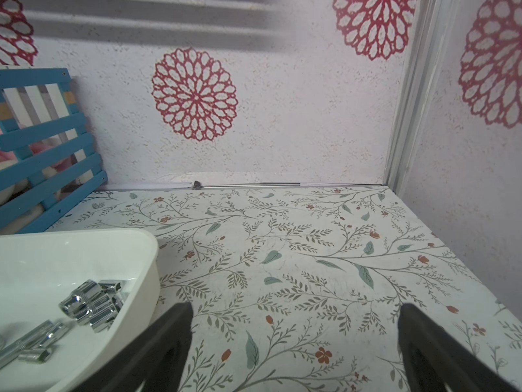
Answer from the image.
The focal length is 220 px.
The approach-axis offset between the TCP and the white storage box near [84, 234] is 14.0cm.
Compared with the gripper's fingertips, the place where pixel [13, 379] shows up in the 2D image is lower.
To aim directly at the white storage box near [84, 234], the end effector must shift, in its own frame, down.
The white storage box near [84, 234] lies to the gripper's left.
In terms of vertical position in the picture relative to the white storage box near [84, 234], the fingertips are further down.
